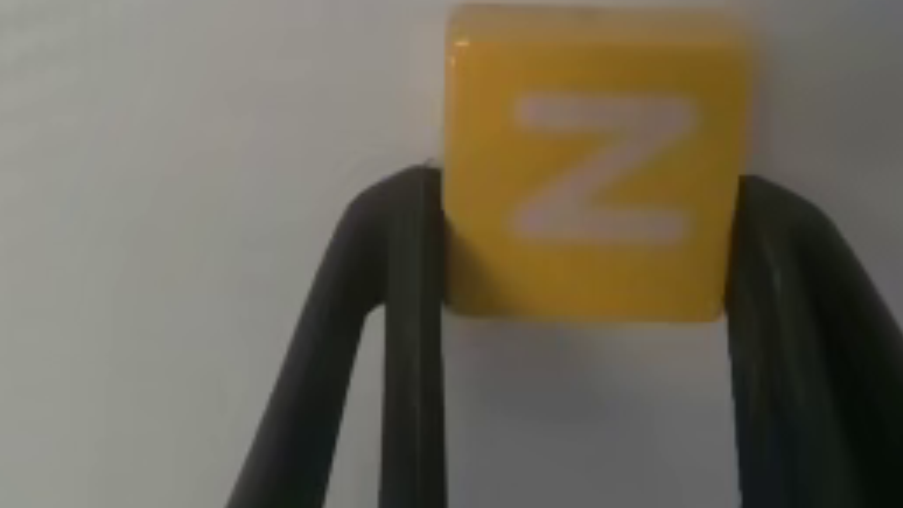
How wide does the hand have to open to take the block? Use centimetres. Close to 3.0 centimetres.
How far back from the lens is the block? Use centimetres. I'd estimate 11.3 centimetres.
